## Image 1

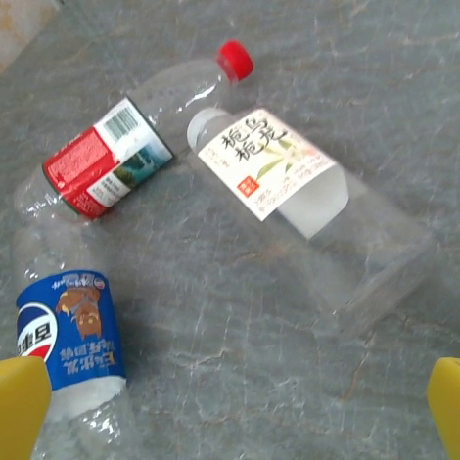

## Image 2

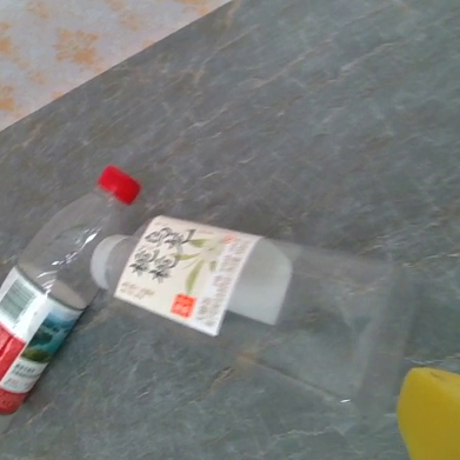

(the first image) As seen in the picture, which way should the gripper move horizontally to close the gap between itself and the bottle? left
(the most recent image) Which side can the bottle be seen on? left
